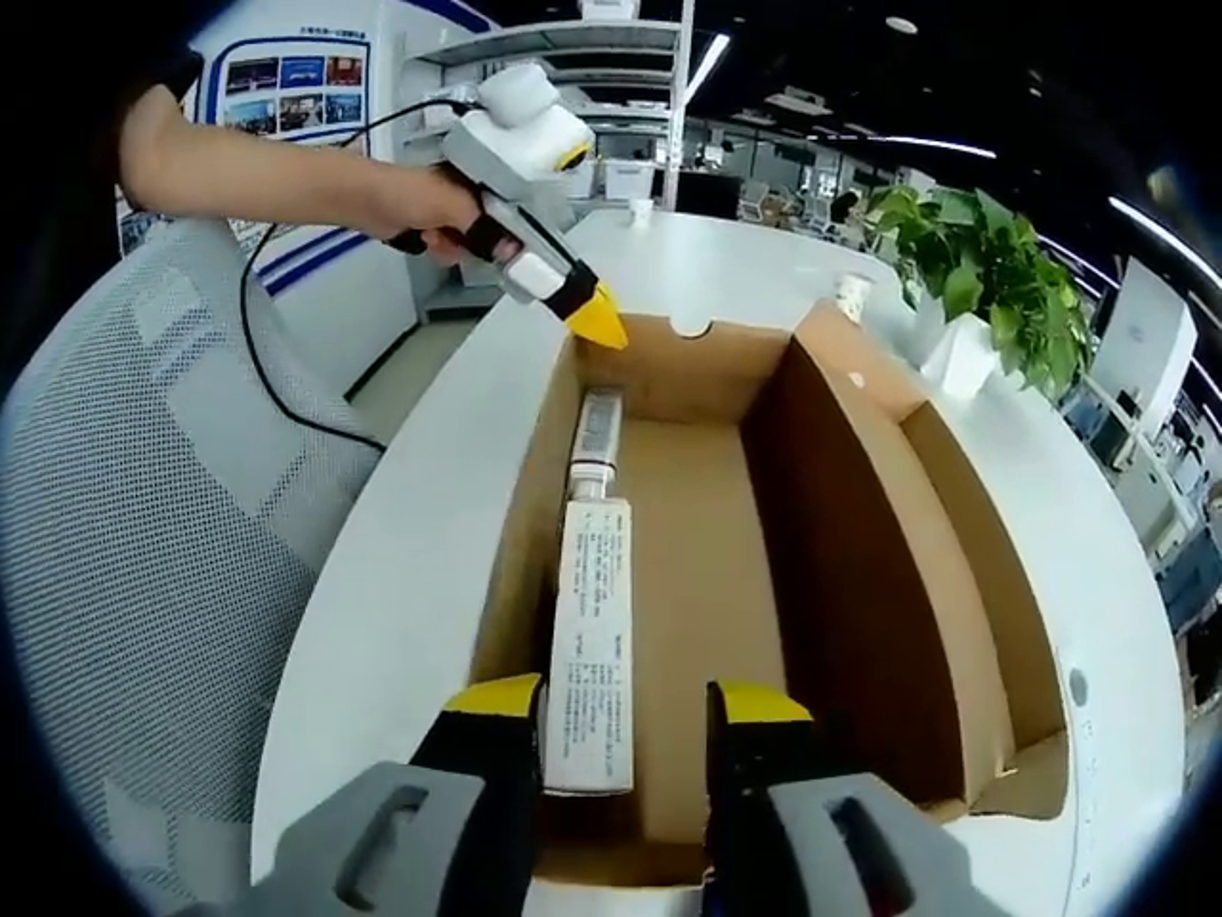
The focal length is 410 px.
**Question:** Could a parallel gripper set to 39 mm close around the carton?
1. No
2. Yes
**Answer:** 2

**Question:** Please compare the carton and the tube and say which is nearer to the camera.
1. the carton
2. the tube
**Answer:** 1

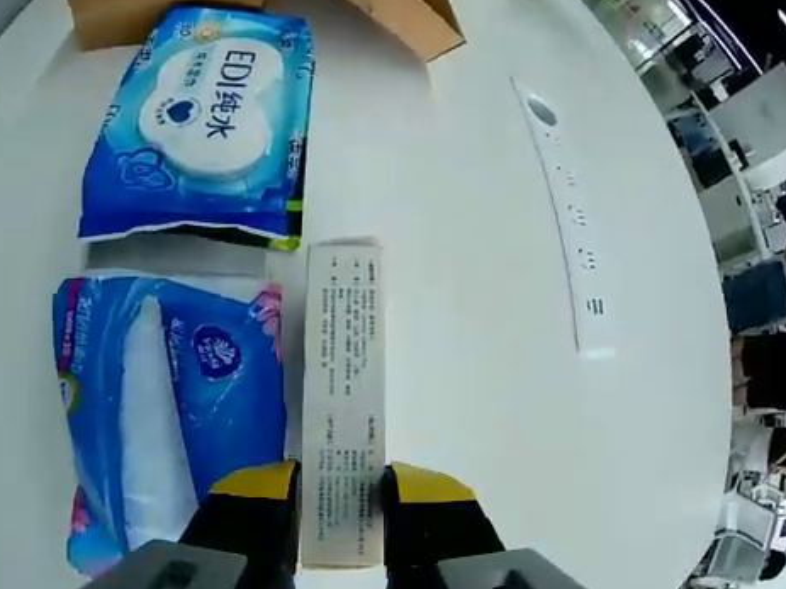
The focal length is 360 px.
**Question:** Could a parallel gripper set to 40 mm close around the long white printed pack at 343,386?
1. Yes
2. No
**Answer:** 1

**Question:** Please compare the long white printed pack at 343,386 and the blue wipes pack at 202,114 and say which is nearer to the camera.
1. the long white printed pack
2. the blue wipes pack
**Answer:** 1

